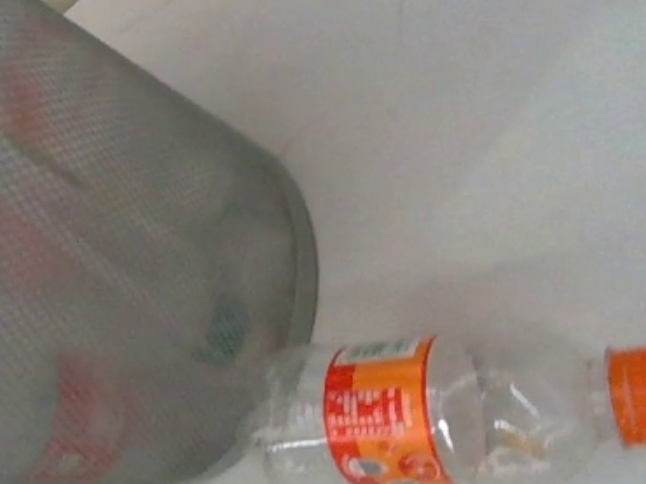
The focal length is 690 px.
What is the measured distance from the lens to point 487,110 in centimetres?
31.5

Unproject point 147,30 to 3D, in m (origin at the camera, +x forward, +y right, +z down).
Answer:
(0.486, -0.125, -0.150)

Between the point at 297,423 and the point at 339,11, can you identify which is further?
the point at 339,11

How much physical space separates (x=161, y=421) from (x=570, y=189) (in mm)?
193

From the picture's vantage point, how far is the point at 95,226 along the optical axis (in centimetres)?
25.0

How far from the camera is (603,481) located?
25.0 centimetres

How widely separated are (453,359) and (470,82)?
0.461ft

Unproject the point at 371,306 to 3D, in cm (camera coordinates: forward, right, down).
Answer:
(32.4, 2.2, 3.0)

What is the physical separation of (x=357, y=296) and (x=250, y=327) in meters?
0.054

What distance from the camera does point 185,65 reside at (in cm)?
45.0

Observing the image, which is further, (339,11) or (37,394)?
(339,11)

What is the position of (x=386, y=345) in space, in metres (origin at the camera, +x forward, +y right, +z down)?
(0.263, 0.024, 0.039)

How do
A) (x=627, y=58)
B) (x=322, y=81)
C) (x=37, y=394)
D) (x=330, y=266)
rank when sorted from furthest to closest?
1. (x=322, y=81)
2. (x=330, y=266)
3. (x=627, y=58)
4. (x=37, y=394)

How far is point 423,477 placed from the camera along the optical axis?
0.242 m

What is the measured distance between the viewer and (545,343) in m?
0.274

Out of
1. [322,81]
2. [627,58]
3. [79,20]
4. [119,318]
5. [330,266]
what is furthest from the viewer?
[79,20]

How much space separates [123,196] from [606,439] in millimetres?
194

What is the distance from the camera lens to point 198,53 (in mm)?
446

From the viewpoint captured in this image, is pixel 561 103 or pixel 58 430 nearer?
pixel 58 430

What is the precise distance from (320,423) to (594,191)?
138 millimetres

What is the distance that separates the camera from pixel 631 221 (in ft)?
0.883

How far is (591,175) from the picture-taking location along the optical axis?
0.282 meters

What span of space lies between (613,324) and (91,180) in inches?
7.85
